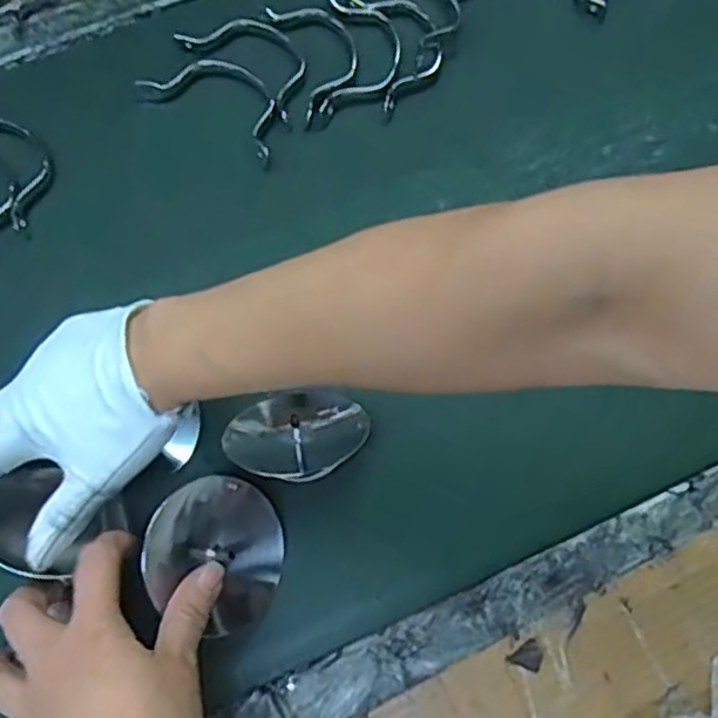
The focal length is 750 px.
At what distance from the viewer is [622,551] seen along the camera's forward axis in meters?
0.434

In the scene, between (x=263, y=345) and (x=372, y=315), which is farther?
(x=263, y=345)

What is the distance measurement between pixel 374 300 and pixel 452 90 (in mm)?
326

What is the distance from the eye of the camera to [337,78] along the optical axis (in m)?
0.557

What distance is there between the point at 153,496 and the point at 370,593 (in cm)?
14.7

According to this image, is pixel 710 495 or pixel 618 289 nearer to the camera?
pixel 618 289

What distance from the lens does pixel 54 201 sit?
0.533 metres

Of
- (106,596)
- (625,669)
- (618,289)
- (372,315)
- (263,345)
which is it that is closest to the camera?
(618,289)

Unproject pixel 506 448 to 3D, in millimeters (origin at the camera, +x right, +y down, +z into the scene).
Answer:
(93, 56, 470)

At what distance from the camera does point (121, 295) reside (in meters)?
0.508

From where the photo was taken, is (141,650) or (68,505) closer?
(141,650)

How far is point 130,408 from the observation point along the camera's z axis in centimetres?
36.8

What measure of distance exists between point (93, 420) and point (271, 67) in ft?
1.057

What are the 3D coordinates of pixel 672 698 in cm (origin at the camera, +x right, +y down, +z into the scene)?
(16.9, 18.3, 40.3)

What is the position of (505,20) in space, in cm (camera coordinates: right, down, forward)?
(11.3, -26.2, 58.0)

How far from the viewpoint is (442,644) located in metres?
0.420

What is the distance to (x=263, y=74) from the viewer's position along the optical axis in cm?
56.1

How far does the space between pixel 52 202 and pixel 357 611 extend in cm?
35.2

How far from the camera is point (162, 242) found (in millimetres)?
521

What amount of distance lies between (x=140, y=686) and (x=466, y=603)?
0.189 meters

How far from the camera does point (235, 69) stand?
56.1cm

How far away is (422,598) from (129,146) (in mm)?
373

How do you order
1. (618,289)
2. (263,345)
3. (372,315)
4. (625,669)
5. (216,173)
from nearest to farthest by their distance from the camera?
1. (618,289)
2. (372,315)
3. (263,345)
4. (625,669)
5. (216,173)
